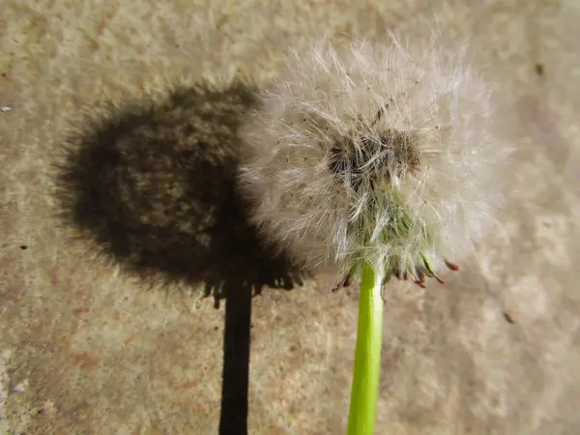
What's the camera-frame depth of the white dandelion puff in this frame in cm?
It's 11.3cm away.
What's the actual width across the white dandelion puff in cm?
That'd be about 4.2cm.
